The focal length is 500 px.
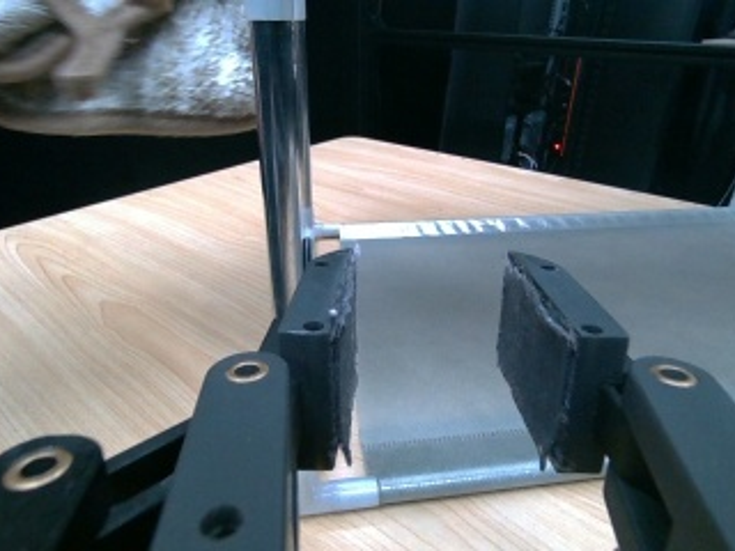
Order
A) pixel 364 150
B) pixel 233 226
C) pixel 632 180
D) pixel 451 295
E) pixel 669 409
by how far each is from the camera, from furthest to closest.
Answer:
pixel 632 180
pixel 364 150
pixel 233 226
pixel 451 295
pixel 669 409

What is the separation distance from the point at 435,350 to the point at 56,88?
21.2 cm

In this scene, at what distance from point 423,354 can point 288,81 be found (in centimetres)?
20.3

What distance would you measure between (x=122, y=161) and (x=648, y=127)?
4.719ft

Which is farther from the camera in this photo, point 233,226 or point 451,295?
point 233,226

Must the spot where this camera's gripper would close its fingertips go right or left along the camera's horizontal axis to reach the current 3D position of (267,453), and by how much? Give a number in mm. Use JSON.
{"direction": "left", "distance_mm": 24}

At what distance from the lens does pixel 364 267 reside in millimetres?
376

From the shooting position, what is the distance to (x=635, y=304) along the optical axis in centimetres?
32.2

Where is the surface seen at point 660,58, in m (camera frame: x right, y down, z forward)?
(0.615, -0.456, 1.019)

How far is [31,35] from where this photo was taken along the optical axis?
0.171 m

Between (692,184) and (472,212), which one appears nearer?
(472,212)

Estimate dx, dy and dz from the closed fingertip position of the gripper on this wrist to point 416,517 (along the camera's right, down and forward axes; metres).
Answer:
(0.006, 0.087, 0.079)

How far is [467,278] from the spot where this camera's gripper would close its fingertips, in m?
0.251

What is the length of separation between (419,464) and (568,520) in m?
0.062

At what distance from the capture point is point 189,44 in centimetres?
18.7

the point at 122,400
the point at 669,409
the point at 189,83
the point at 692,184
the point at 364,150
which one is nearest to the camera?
the point at 669,409

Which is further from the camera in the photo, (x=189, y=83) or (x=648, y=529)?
(x=189, y=83)

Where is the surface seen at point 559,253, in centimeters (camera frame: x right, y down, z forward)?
(15.2, -1.7, 39.0)

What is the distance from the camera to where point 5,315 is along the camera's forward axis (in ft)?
1.072

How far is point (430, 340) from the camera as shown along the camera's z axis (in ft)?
0.959

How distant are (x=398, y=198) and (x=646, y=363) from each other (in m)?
0.446

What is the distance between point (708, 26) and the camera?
1262 millimetres

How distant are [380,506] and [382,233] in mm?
267

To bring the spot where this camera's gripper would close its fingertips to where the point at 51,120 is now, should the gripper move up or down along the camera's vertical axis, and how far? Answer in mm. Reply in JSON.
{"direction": "up", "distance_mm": 63}

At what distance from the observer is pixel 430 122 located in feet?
4.952

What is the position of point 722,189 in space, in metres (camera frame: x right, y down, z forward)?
(1.192, -0.289, 1.620)

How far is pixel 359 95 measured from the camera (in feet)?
5.047
